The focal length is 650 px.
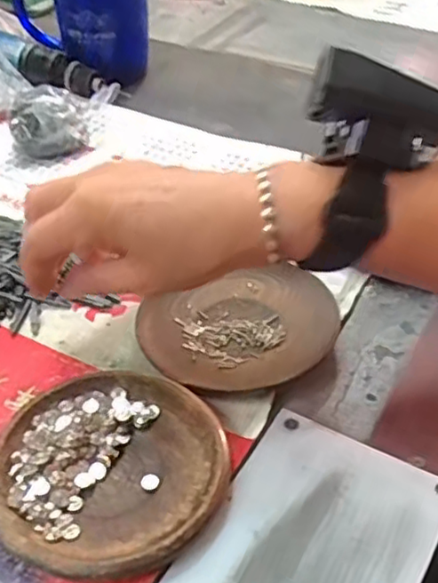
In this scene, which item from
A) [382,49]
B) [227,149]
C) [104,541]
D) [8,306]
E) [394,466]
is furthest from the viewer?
[382,49]

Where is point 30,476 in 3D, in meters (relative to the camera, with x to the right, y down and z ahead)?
(-0.089, 0.088, 0.302)

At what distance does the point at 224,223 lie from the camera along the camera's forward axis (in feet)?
1.002

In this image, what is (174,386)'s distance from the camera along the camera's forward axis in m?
0.342

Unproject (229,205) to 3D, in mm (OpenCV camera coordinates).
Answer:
(5, -40, 307)

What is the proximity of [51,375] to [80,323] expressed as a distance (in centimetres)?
4.5

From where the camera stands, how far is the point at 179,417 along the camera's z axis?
332mm

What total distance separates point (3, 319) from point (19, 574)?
0.576ft

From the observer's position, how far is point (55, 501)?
294 mm

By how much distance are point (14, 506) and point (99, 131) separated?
39.5 cm

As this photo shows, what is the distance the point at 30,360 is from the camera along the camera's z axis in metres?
0.382

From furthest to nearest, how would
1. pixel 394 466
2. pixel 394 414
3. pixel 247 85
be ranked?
1. pixel 247 85
2. pixel 394 414
3. pixel 394 466

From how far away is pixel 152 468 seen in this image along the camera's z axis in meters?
0.315

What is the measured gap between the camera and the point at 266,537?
0.283 metres

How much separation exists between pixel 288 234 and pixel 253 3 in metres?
0.659

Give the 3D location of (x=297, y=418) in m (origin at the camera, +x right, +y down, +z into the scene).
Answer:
(0.041, 0.066, 0.336)

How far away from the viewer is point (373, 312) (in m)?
0.408

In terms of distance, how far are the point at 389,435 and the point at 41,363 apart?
0.660ft

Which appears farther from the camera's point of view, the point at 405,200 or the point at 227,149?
the point at 227,149

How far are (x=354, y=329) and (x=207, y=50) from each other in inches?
18.23

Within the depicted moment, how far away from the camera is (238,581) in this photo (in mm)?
267

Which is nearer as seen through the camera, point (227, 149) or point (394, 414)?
point (394, 414)

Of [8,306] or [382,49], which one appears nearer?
[8,306]
